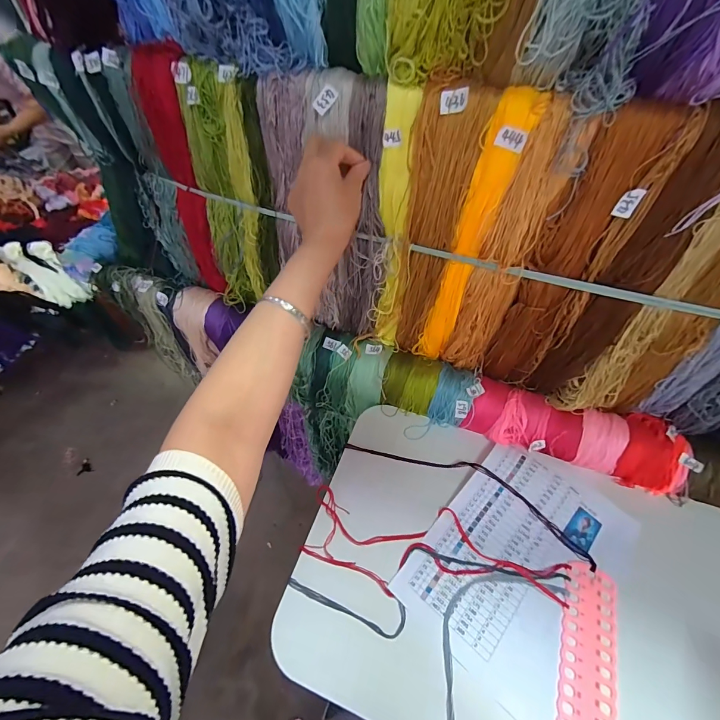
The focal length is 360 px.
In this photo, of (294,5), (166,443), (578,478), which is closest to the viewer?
(166,443)

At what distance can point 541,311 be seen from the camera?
475 mm

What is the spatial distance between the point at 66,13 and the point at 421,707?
950mm

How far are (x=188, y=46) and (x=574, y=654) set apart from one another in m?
0.865

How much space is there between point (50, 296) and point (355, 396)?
3.865 feet

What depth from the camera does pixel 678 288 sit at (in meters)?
0.403

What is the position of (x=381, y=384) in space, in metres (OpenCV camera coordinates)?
(0.034, 0.041, 0.598)

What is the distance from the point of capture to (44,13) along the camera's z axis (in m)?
0.472

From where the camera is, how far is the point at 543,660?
0.416m

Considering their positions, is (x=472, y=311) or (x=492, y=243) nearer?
(x=492, y=243)

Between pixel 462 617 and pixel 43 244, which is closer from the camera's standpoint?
pixel 462 617

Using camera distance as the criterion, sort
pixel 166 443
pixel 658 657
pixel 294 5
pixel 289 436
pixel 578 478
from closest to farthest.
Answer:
1. pixel 166 443
2. pixel 294 5
3. pixel 658 657
4. pixel 578 478
5. pixel 289 436

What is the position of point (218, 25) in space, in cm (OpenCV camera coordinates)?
(-16.0, -37.4, 41.2)

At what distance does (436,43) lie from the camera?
0.361 m

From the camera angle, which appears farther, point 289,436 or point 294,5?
point 289,436

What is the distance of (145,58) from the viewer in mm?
460

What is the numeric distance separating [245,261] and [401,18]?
1.240ft

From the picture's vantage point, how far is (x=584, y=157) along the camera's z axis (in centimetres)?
36.6

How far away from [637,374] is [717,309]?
0.357 ft

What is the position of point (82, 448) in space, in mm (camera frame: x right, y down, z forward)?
(-1214, 388, 1542)

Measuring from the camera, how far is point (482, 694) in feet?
1.304

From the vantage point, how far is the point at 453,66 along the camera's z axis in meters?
0.383

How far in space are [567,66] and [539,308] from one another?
0.241 m
